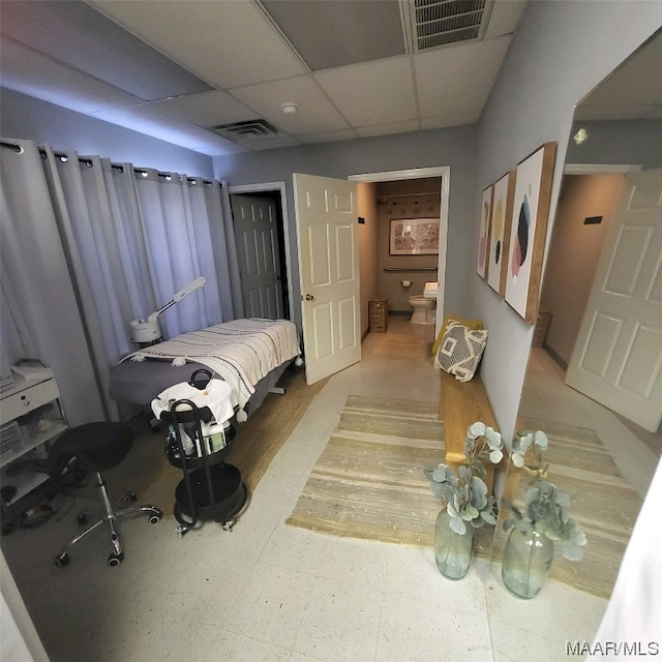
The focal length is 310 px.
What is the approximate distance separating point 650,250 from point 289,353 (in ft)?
8.23

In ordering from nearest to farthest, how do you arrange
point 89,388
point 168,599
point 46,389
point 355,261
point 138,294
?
1. point 168,599
2. point 46,389
3. point 89,388
4. point 138,294
5. point 355,261

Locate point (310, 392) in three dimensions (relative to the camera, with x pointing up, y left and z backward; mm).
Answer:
(-613, 201, -3062)

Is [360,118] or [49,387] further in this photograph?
[360,118]

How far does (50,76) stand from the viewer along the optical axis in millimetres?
1798

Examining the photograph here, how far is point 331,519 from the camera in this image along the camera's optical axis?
1.67m

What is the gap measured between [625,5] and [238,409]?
7.17ft

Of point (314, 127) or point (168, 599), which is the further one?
point (314, 127)

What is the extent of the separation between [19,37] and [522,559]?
318 centimetres

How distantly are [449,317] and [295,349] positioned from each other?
1492 millimetres

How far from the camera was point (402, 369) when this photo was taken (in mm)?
3471

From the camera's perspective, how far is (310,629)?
1199 millimetres

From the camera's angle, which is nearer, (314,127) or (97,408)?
(97,408)

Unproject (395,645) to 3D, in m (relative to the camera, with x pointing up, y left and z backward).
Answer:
(-1.17, -0.24, -1.15)

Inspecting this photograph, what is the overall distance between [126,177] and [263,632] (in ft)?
10.0

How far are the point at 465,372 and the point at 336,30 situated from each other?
6.92 feet

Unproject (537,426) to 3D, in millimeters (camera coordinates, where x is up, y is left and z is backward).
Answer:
(-334, -720, -1073)

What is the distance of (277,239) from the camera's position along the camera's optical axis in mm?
4574

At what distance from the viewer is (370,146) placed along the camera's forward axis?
127 inches

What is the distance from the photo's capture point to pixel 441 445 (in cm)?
220

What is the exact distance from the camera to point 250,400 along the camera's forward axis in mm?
2375

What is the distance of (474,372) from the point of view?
217 cm

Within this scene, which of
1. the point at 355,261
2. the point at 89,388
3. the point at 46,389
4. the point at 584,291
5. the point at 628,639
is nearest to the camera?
the point at 628,639
